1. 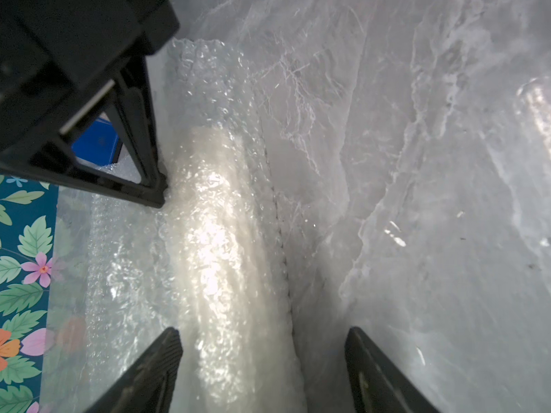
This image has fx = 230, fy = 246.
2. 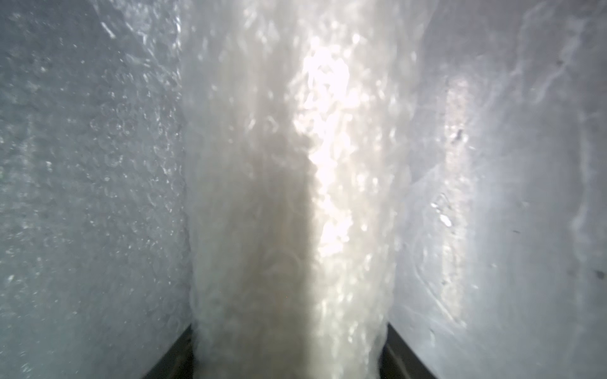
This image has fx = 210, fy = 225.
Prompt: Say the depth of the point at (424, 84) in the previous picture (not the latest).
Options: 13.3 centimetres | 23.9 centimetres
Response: 13.3 centimetres

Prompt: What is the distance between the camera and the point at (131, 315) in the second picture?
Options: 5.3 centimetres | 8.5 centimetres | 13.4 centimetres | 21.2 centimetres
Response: 13.4 centimetres

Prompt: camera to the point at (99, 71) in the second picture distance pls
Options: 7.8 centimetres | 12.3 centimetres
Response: 12.3 centimetres

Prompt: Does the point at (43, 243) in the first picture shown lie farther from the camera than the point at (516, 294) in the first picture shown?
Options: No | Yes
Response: Yes

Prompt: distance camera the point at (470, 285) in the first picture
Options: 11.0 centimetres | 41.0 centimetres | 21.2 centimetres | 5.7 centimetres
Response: 11.0 centimetres

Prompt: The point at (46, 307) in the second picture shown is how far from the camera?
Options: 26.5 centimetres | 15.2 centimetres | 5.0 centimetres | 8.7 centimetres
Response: 15.2 centimetres

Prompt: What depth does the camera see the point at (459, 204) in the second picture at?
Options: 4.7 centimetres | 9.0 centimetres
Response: 9.0 centimetres

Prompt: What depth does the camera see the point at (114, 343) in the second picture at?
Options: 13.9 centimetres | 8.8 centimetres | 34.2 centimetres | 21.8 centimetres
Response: 13.9 centimetres

